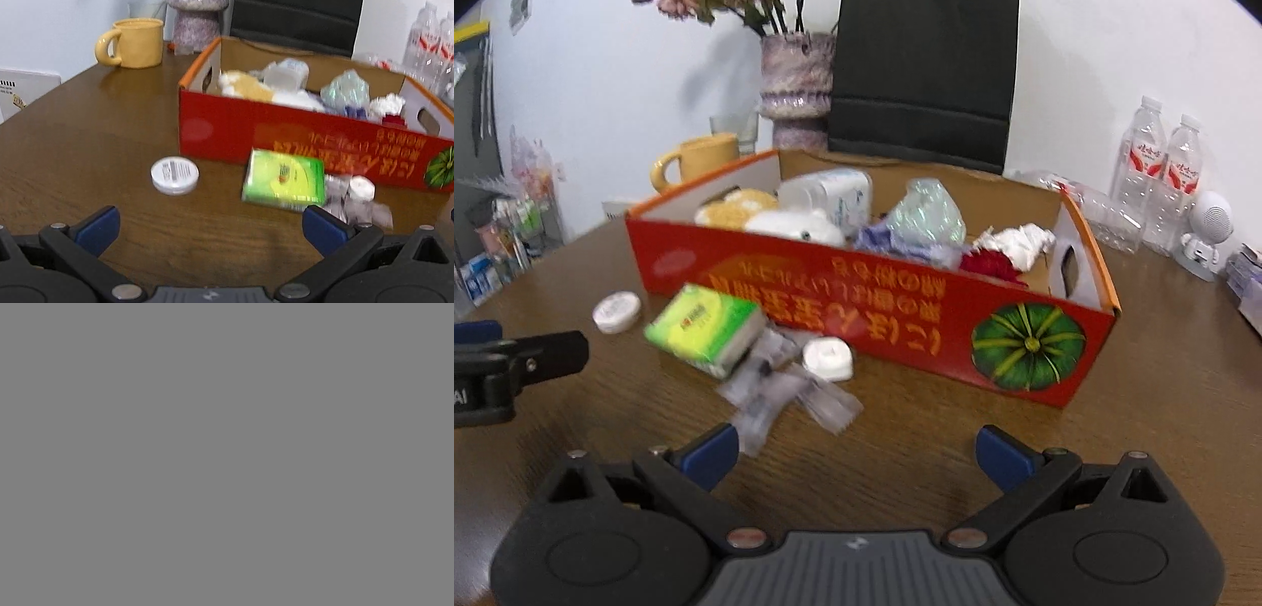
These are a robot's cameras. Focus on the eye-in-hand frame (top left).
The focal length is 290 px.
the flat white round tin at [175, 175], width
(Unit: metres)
I'd say 0.041 m.
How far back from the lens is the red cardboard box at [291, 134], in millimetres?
Roughly 244 mm.
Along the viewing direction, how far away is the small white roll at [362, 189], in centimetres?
The small white roll at [362, 189] sits about 24.0 cm away.
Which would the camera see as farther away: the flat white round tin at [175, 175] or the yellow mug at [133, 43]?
The yellow mug, by depth.
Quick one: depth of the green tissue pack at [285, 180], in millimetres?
Somewhere near 226 mm.
